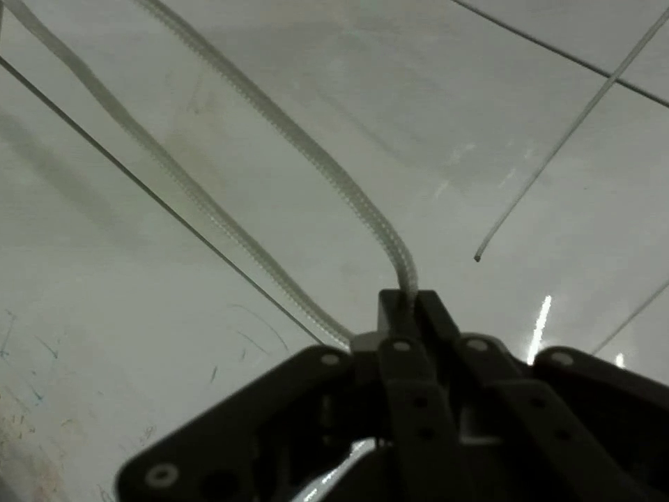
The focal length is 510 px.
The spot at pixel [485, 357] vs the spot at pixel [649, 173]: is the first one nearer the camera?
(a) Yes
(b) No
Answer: a
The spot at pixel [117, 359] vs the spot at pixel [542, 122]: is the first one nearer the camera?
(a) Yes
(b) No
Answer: b
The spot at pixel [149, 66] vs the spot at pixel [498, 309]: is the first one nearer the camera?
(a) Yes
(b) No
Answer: b
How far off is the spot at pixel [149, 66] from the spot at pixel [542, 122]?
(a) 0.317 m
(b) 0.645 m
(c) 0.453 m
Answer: a
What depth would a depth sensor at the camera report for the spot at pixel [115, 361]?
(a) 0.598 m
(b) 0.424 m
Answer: a
